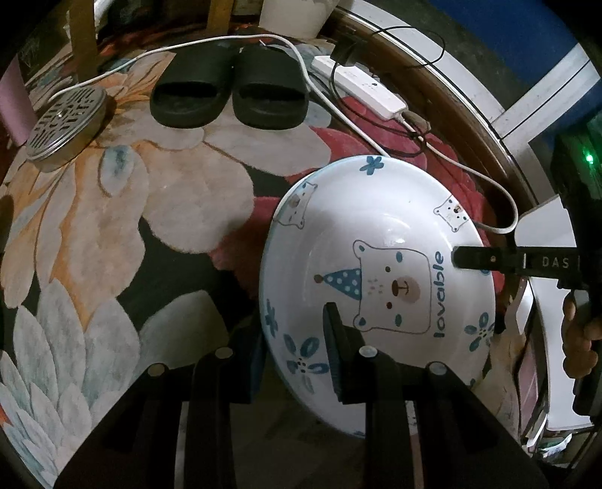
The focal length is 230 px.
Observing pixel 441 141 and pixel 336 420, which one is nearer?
pixel 336 420

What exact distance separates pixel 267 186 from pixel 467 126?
1.550 feet

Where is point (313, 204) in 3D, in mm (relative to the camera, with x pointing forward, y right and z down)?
(134, 8, -27)

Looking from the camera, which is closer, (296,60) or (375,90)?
(296,60)

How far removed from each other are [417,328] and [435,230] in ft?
0.260

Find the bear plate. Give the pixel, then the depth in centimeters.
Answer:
(380, 286), 14.6 centimeters

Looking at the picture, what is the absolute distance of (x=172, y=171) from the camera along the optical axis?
19.6 centimetres

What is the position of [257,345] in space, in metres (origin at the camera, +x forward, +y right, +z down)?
(0.086, -0.017, 0.037)

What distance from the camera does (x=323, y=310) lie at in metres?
0.119

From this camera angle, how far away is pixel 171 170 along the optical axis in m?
0.196

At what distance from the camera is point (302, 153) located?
25.1 cm

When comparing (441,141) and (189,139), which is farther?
(441,141)

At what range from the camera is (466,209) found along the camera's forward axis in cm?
33.9

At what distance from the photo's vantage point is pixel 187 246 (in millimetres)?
180

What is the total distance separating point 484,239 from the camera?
0.331m

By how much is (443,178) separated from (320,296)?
1.163ft

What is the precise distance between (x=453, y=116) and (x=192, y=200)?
540mm

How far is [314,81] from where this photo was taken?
322 mm
